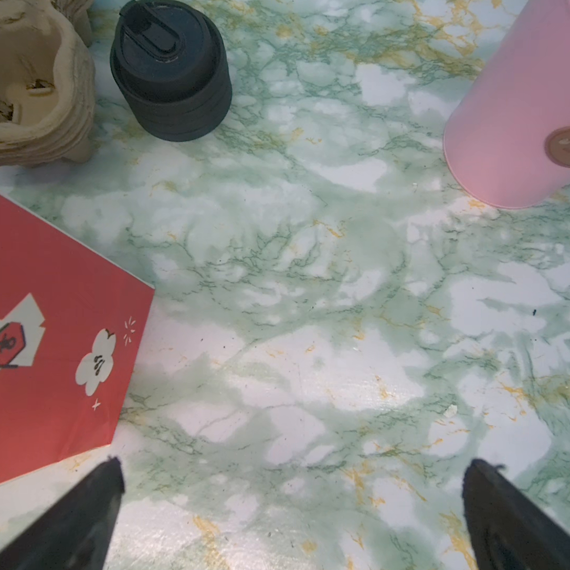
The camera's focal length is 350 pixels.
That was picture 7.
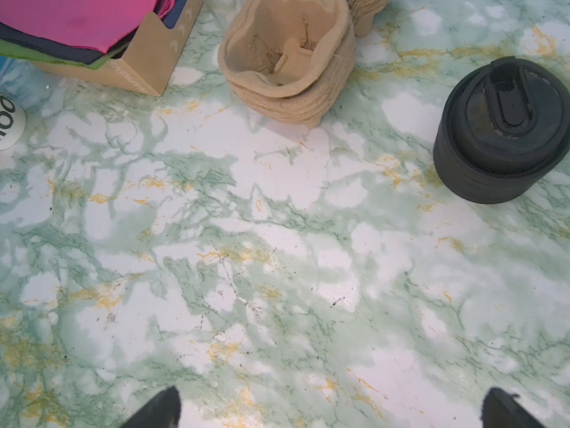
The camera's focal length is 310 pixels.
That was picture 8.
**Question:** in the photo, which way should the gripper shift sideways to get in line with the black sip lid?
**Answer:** right

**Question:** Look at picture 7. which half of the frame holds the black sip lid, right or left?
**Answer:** left

